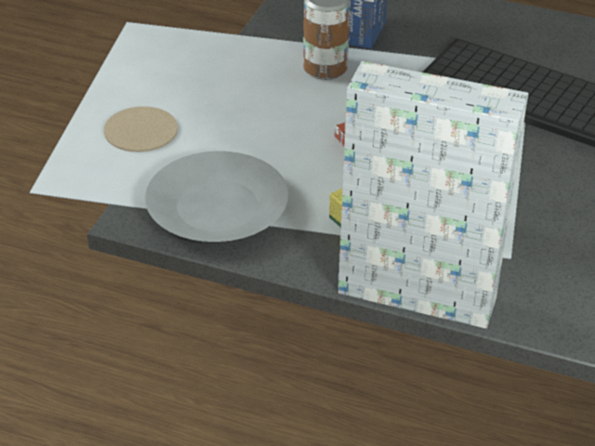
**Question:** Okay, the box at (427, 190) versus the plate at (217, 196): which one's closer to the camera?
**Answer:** the box

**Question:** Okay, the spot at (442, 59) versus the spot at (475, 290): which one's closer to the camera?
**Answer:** the spot at (475, 290)

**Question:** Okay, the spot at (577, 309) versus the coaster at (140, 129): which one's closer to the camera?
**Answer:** the spot at (577, 309)

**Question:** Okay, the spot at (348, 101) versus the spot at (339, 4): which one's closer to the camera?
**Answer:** the spot at (348, 101)

